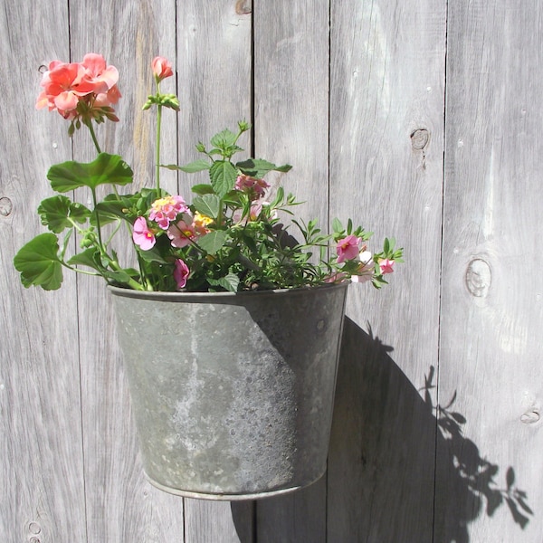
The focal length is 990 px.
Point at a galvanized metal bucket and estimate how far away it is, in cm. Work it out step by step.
Location: (233, 386)
Opposite edges: (124, 356), (330, 415)
Apparent size = √((330 - 124)² + (415 - 356)²) = 214 px
Real size ≈ 25.3 cm
Distance from the camera = focal length · real size / apparent size = 990 · 25.3 / 214 = 117.0 cm
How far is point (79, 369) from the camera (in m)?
1.48
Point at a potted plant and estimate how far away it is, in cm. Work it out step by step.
Location: (205, 300)
Opposite edges: (79, 64), (307, 484)
Apparent size = √((307 - 79)² + (484 - 64)²) = 478 px
Real size ≈ 56.4 cm
Distance from the camera = focal length · real size / apparent size = 990 · 56.4 / 478 = 116.8 cm
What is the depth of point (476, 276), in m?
1.36
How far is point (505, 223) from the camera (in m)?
1.35
